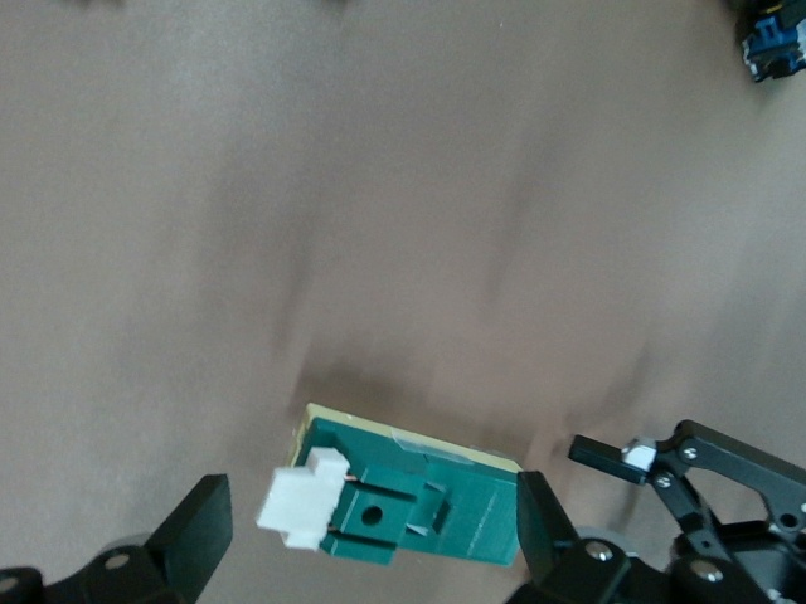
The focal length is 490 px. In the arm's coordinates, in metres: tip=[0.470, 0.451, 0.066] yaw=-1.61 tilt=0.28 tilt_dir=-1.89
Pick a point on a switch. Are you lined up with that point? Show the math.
Switch: pixel (423, 501)
Where the gripper would land: (346, 413)
Gap right in the image ≈ 0.031 m
Gap up in the image ≈ -0.039 m
Image right, in the arm's axes = (cos(yaw), sin(yaw)) = (cos(-1.61), sin(-1.61)) = (-0.039, -0.999)
Image up, in the arm's axes = (-sin(yaw), cos(yaw)) = (0.999, -0.039)
Move = gap right · image right + gap up · image up = 0.031 · (-0.039, -0.999) + (-0.039) · (0.999, -0.039) = (-0.040, -0.029) m
Goal = tip + move = (0.470, 0.451) + (-0.040, -0.029) = (0.430, 0.422) m
Distance to move = √((-0.040)² + (-0.029)²) = 0.049 m
Lined up (within 0.02 m)? 0.049 ≥ 0.02, so no
